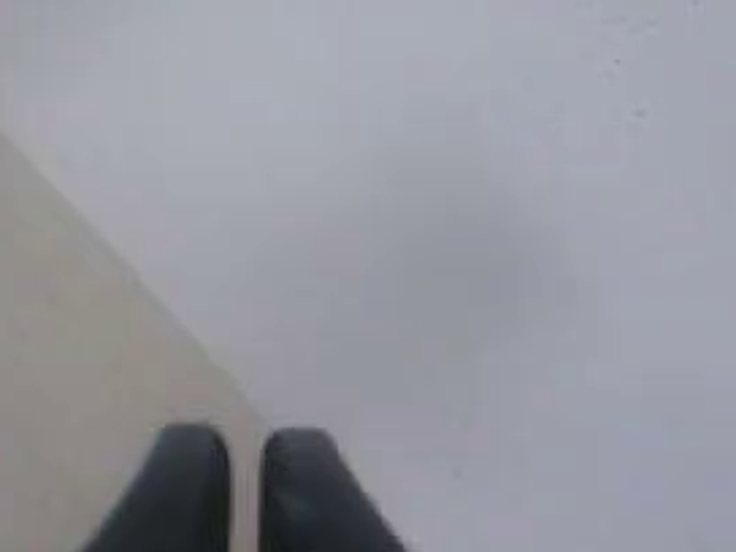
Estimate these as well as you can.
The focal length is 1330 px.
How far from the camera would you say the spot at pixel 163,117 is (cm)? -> Its depth is about 64.8cm.
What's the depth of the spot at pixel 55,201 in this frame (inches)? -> Roughly 26.0in from the viewpoint.
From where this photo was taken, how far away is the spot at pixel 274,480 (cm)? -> Estimated at 10.6cm.
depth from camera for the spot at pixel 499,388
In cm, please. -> About 71.1cm from the camera.
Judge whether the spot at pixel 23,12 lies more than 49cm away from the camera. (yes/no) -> yes
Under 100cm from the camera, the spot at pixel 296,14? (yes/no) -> yes
